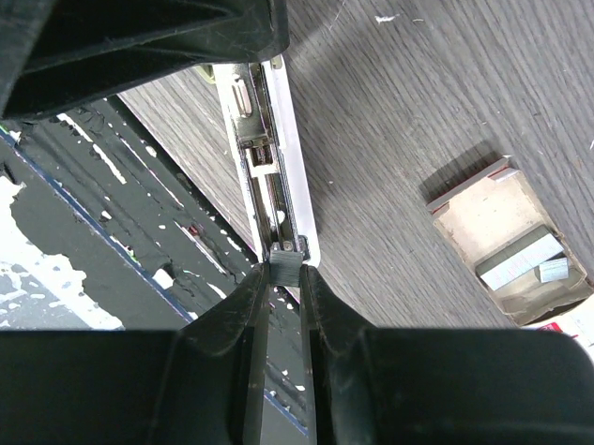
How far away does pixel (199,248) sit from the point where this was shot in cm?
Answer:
20.5 centimetres.
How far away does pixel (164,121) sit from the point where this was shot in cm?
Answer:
17.6 centimetres.
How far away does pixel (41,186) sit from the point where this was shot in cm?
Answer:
19.8 centimetres.
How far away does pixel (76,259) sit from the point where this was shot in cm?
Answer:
21.6 centimetres.
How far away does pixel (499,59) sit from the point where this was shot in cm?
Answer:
14.6 centimetres.
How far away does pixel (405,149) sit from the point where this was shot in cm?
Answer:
16.7 centimetres.
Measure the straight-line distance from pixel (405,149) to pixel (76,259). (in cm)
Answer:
19.5 centimetres.
